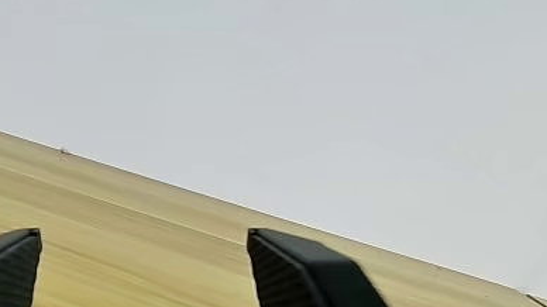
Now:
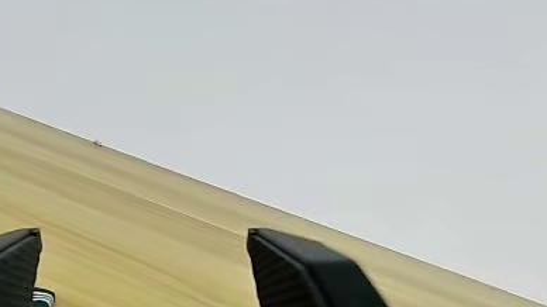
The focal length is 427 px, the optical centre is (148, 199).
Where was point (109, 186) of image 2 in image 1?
[76, 193]
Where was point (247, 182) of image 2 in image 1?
[212, 183]
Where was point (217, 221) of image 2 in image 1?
[186, 222]
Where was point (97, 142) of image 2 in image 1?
[64, 151]
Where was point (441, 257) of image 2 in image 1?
[399, 244]
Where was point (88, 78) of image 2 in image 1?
[51, 87]
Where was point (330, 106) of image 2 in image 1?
[286, 106]
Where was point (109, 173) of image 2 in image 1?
[76, 181]
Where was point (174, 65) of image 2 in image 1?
[135, 72]
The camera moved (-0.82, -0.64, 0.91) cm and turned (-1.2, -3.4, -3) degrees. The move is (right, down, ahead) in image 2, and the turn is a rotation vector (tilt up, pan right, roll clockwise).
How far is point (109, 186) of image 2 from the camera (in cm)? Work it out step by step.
In image 1: (76, 193)
Lens distortion: small
Without the rotation = (76, 193) rotated by (1.2, 3.4, 3) degrees = (102, 181)
Disparity in x = 102 − 109 = -7 px, too small to triangulate
Estimated depth ≈ 52.1 cm
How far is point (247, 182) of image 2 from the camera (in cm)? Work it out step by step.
In image 1: (212, 183)
Lens distortion: small
Without the rotation = (212, 183) rotated by (1.2, 3.4, 3) degrees = (239, 178)
Disparity in x = 239 − 247 = -8 px, too small to triangulate
Estimated depth ≈ 60.9 cm
